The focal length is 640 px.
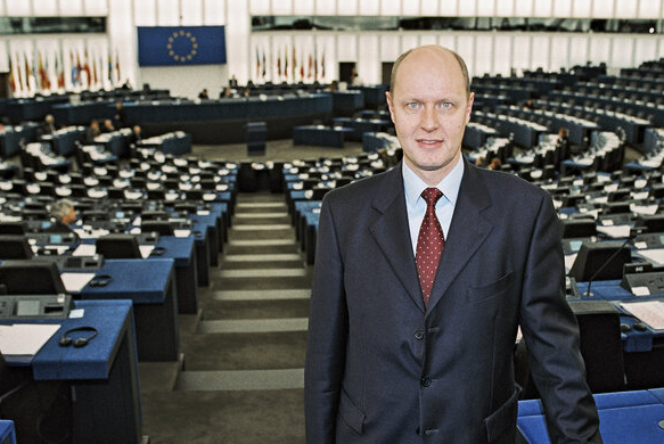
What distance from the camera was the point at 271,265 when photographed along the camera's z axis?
1012 cm

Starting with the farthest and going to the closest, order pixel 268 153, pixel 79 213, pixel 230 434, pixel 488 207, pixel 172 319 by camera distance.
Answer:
pixel 268 153, pixel 79 213, pixel 172 319, pixel 230 434, pixel 488 207

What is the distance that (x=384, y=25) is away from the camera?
107 feet

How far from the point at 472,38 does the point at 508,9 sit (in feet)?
7.29

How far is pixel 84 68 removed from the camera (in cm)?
2797

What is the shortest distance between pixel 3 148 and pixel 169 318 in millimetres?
15800

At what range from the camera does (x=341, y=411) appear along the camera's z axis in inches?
76.1

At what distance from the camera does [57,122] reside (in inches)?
873

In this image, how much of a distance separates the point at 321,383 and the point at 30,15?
2961 cm

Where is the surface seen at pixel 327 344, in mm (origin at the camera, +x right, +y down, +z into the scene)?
(-14, 362, 1885)

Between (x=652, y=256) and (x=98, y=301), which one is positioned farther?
(x=652, y=256)

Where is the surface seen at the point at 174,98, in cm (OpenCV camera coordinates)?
(-619, -486, 2511)

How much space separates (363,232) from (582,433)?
806 mm

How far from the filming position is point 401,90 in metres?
1.76

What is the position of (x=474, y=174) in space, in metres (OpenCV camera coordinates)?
(0.41, -0.14, 1.85)

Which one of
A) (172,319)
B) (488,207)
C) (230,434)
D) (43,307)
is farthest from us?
(172,319)

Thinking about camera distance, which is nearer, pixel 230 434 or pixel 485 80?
pixel 230 434

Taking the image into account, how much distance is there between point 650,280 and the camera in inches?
178

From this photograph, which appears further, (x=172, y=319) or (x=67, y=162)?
(x=67, y=162)

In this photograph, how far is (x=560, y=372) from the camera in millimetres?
1756

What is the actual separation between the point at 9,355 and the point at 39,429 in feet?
1.41

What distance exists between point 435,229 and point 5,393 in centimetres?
232

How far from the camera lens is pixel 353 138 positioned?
79.3 ft
